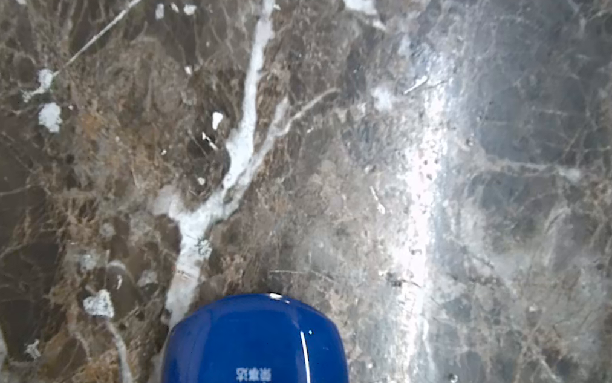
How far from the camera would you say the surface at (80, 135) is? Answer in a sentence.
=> The distance from the camera to the surface at (80, 135) comes out to 13.7 centimeters.
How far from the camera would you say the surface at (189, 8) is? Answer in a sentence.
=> The distance from the camera to the surface at (189, 8) comes out to 14.6 centimeters.
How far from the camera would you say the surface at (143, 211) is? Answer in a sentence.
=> The distance from the camera to the surface at (143, 211) comes out to 13.7 centimeters.
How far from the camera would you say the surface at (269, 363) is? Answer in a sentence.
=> The distance from the camera to the surface at (269, 363) comes out to 10.8 centimeters.
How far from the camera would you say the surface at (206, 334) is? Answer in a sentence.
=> The distance from the camera to the surface at (206, 334) comes out to 11.1 centimeters.
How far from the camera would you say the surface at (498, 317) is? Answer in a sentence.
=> The distance from the camera to the surface at (498, 317) comes out to 14.8 centimeters.
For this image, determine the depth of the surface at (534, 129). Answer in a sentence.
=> The camera depth at the surface at (534, 129) is 15.7 centimeters.
